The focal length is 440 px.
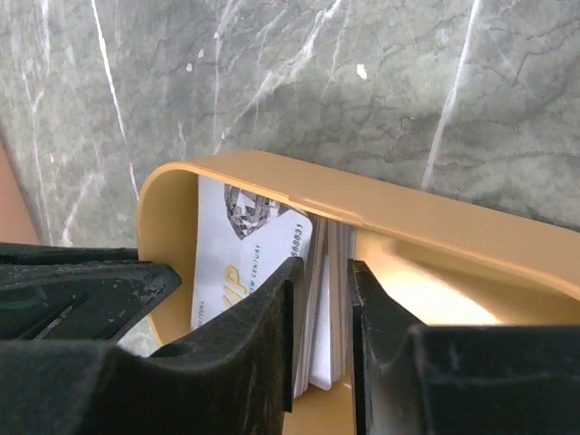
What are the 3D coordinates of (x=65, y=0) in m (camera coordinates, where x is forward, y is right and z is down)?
(0.262, -0.125, -0.122)

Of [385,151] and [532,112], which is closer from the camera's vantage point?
[532,112]

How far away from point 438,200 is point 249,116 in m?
0.093

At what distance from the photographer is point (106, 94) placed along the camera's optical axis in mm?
261

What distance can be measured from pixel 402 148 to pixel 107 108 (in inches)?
7.37

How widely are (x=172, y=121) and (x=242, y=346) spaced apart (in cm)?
17.2

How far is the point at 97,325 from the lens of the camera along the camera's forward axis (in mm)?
190

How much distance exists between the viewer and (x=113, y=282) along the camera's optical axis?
0.185 m

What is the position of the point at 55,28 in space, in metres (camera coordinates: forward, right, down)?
(0.278, -0.138, -0.112)

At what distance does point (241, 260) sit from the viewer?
17.0cm

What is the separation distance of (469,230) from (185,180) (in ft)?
0.354

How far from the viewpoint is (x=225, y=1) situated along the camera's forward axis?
18.3 centimetres

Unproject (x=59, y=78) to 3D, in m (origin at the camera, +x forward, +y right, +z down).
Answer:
(0.292, -0.142, -0.086)

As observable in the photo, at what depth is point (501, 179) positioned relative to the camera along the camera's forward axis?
12.8 cm

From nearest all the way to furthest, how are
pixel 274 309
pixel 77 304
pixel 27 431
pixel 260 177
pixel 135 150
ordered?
1. pixel 27 431
2. pixel 274 309
3. pixel 260 177
4. pixel 77 304
5. pixel 135 150

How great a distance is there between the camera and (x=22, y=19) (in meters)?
0.302

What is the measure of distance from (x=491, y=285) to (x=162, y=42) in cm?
18.2

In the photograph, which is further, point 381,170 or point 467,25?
point 381,170

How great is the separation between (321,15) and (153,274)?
0.122m

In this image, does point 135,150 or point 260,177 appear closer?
point 260,177

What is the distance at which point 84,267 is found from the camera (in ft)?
0.604

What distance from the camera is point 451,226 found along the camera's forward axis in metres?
0.112

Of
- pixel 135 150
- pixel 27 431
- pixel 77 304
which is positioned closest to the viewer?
pixel 27 431
